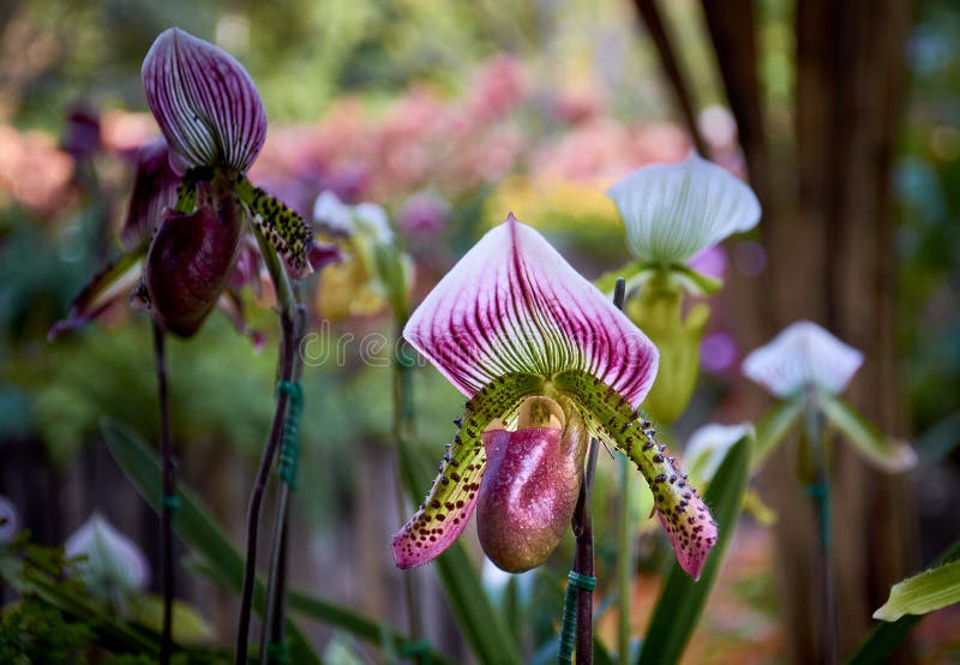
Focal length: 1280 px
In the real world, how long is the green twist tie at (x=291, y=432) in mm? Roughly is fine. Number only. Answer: 33
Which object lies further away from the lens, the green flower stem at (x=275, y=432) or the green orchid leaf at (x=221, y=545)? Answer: green orchid leaf
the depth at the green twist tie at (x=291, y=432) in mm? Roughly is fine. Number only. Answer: 409
